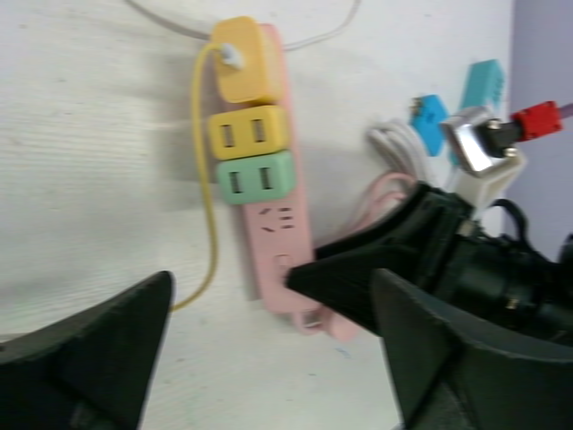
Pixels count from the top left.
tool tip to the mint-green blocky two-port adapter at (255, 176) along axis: 7 cm
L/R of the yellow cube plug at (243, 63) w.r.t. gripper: left
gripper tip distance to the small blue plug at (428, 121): 34 cm
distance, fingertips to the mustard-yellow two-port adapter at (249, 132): 9 cm
